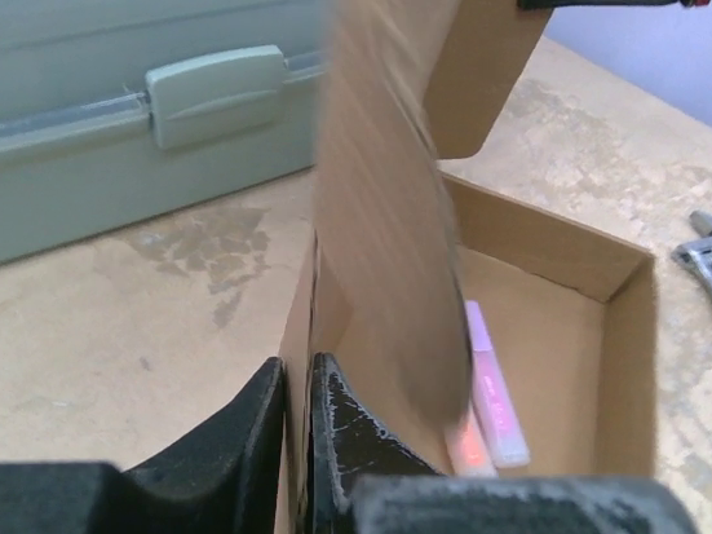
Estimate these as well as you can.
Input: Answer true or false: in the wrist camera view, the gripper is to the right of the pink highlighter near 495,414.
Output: False.
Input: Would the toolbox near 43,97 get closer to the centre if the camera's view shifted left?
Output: Yes.
